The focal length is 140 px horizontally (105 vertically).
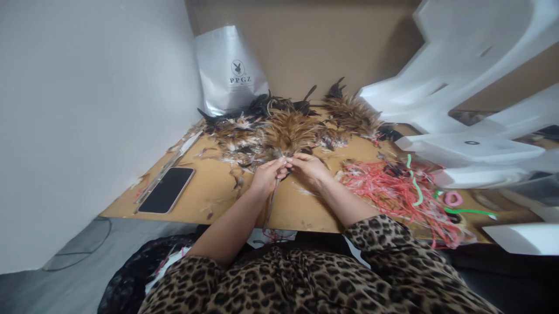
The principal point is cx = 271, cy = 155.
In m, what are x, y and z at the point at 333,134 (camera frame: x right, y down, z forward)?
(0.234, -0.105, 0.517)

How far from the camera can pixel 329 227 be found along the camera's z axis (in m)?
0.315

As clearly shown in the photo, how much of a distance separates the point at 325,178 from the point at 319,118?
0.487 meters

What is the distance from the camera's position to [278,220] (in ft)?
1.063

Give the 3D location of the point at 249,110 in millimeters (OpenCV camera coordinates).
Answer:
(-89, -254, 581)

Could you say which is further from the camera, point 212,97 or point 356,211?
point 212,97

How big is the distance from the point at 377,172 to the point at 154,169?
26.79 inches

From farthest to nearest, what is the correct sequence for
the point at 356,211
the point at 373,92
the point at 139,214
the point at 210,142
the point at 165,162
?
the point at 373,92 > the point at 210,142 > the point at 165,162 > the point at 139,214 > the point at 356,211

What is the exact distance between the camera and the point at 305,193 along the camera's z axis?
1.233 feet

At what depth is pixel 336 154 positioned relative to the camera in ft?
1.568

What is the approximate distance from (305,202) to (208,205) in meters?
0.246

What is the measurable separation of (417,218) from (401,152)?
0.966 ft

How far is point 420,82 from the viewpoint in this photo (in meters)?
0.577

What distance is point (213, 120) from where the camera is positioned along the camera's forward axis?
573mm

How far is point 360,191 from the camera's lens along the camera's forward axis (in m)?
0.373

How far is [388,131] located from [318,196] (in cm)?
48.4

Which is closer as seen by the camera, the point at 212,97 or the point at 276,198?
the point at 276,198

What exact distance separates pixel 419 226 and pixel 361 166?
0.214 m

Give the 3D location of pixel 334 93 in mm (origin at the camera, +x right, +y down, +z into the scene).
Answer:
(320, -415, 694)

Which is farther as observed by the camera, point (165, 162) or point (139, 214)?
point (165, 162)

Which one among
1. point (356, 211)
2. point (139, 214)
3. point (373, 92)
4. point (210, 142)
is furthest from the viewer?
point (373, 92)

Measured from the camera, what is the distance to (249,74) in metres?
0.498

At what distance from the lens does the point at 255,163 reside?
0.430m
